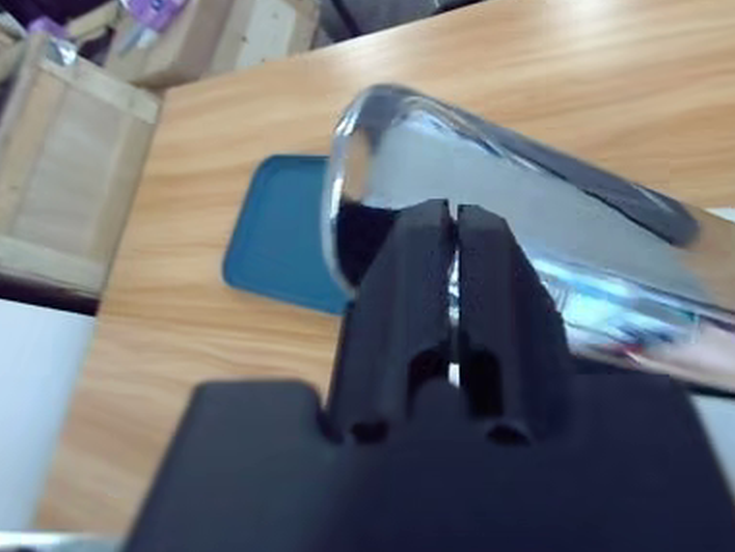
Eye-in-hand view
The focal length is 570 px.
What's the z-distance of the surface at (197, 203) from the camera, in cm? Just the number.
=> 81.9
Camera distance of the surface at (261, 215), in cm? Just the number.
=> 71.7
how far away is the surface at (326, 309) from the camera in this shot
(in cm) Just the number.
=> 59.3
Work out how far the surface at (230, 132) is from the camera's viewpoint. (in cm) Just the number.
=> 82.1
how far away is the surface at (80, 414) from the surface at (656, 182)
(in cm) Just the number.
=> 79.5
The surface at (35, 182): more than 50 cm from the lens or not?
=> yes
